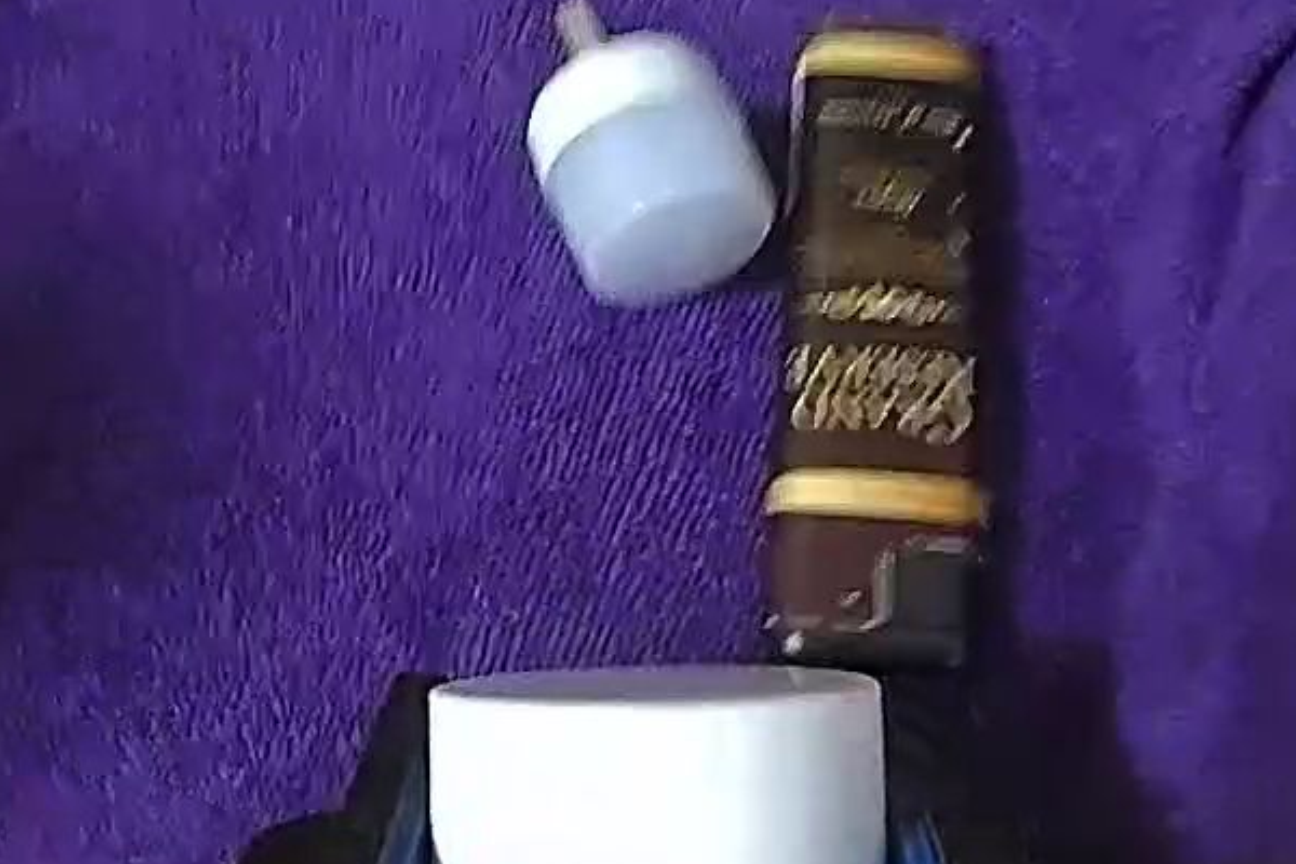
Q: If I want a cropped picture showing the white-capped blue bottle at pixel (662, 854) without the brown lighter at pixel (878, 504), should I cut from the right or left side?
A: Right
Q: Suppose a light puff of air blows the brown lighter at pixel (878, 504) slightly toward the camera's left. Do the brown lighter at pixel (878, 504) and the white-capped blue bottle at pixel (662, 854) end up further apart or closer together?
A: Closer together
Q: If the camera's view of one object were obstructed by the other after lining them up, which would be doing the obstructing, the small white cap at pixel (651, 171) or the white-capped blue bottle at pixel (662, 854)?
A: The white-capped blue bottle
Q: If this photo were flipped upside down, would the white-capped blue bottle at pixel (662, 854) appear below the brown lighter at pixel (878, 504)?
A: No
